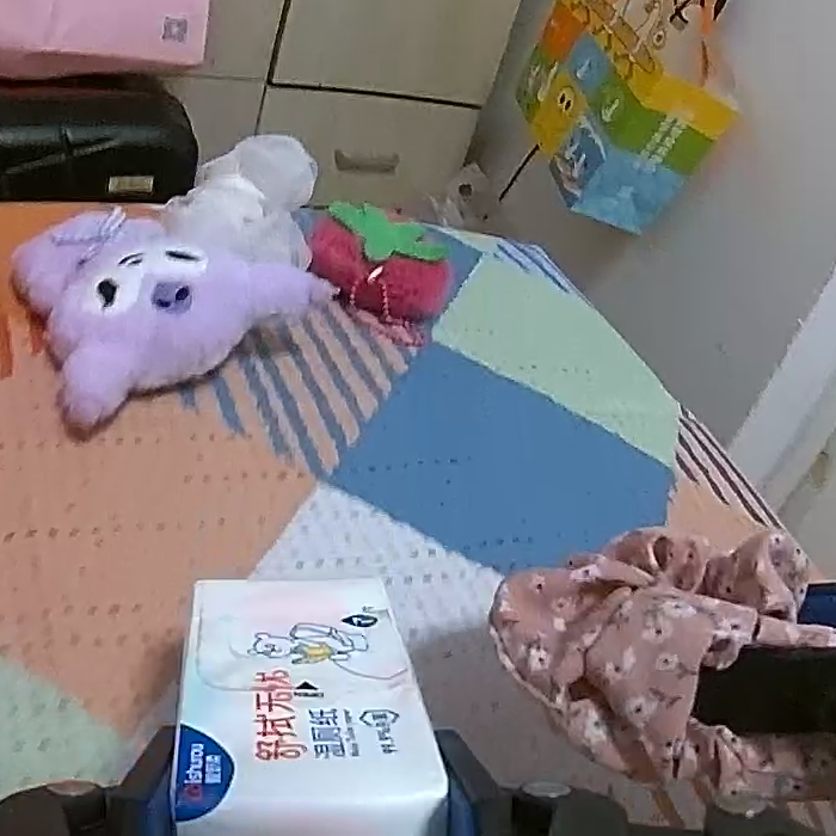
If the arm was aimed at the red strawberry toy but stopped at the pink floral scrunchie, on which side of its target did it miss, left or right?
(A) left
(B) right
Answer: B
If the right half of the photo were blacked out, could you still see the pink floral scrunchie?
(A) yes
(B) no
Answer: B
Does the red strawberry toy miss out on being the more distant of it and the white tissue pack from the lens?
(A) yes
(B) no
Answer: B
If this photo were rotated 90 degrees counterclockwise, would the red strawberry toy be below or above the purple plush?
(A) above
(B) below
Answer: A
Which of the purple plush or the pink floral scrunchie could a straight wire from the camera reach using the shorter length?
(A) the purple plush
(B) the pink floral scrunchie
Answer: B
To slip past the purple plush without contact, should the gripper travel along the right or left part of the frame?
(A) left
(B) right
Answer: B
